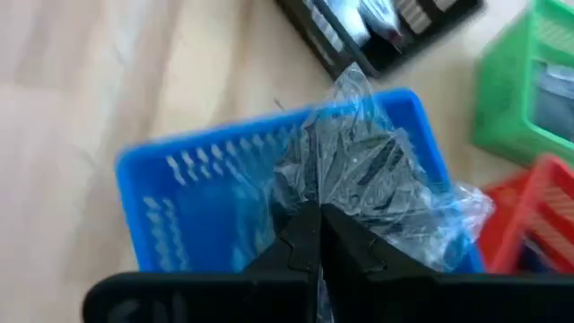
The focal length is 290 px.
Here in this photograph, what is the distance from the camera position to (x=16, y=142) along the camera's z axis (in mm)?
150

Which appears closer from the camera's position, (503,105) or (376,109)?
(376,109)

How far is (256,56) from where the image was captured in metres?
0.20

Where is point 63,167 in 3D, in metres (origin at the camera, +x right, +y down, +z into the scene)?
(-0.120, 0.002, 0.154)

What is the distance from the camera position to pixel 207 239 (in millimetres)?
158

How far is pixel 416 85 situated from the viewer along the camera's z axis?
0.751 feet

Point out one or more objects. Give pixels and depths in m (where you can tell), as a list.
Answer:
- blue tray (179,197): 0.155 m
- clear wrap (330,184)

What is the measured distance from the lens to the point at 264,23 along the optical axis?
0.20 meters

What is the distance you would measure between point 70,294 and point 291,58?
0.19 metres

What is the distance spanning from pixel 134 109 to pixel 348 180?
13.0cm

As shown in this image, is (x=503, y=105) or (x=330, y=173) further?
(x=503, y=105)

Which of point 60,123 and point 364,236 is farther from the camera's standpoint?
point 60,123

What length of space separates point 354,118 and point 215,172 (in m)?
0.07

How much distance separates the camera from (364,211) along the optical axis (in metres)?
0.12

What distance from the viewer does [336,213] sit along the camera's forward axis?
3.59 inches

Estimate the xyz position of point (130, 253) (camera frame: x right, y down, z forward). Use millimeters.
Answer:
(-86, 49, 157)

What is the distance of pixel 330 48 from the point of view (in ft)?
0.62

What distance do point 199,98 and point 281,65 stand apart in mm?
61
